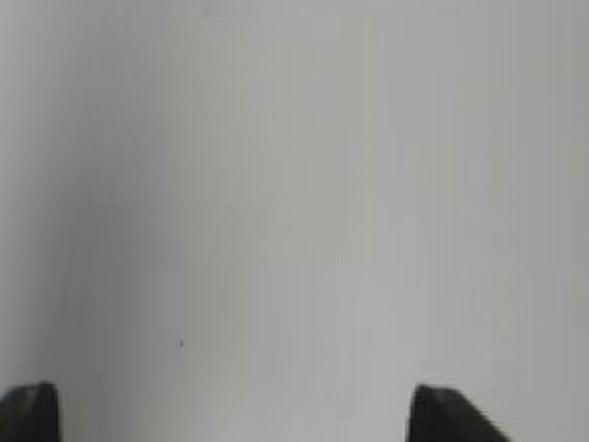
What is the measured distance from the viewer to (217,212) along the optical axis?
37.1 cm

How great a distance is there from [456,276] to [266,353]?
0.079 m

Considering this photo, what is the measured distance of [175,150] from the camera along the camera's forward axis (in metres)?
0.372

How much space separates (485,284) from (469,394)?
4.3cm

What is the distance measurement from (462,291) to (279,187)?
0.081 meters

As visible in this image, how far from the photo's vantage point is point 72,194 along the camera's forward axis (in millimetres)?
368

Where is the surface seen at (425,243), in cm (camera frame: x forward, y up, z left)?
(37.6, -0.9, -5.0)

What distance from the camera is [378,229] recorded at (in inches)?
14.78

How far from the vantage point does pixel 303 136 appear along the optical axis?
376 millimetres

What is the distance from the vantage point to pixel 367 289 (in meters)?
0.373

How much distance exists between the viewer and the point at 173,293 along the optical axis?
0.368m

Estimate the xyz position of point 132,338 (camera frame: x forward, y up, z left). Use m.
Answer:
(0.366, -0.045, 0.063)

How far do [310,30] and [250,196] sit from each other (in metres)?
0.071

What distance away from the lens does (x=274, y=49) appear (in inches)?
14.86

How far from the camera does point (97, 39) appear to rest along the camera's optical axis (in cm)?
37.2

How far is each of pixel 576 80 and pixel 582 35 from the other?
0.70 inches

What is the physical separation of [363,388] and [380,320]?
27 millimetres

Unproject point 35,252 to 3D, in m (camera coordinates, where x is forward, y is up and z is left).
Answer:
(0.365, -0.013, 0.101)
